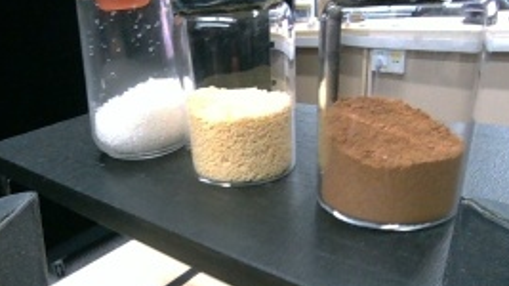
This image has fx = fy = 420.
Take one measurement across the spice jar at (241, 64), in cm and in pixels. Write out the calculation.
Real size ≈ 5.0 cm
Edges: (192, 69), (295, 59)
Size in pixels = √((295 − 192)² + (69 − 59)²) = 103 px
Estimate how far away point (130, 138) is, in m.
0.246
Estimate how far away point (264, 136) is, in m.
0.201
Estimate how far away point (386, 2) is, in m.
0.134
